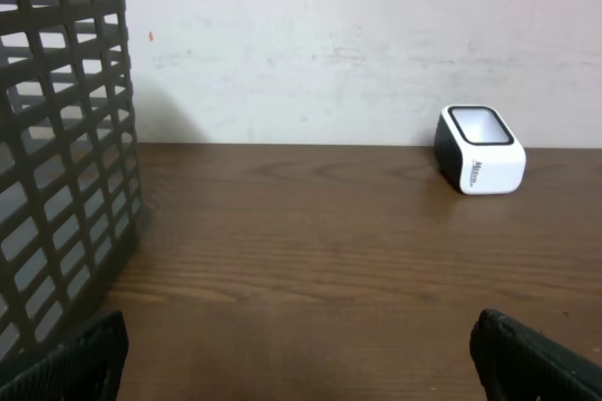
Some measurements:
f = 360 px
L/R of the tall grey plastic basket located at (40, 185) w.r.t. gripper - Left
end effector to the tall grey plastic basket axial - 0.139m
